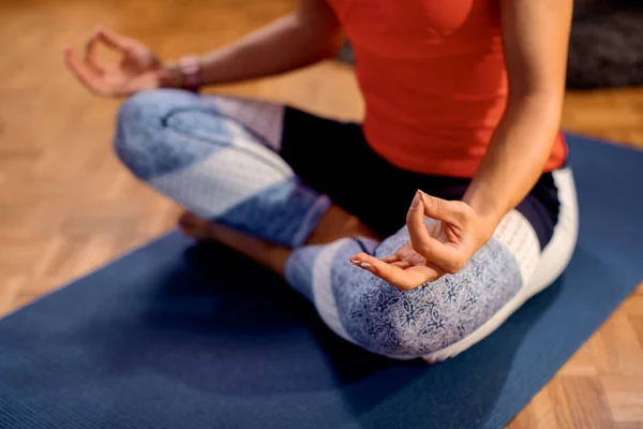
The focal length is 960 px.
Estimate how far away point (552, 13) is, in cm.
117.2
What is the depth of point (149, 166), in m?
1.47
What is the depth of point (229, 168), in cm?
146.1
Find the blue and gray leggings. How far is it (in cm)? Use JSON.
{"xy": [340, 169], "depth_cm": 150.7}
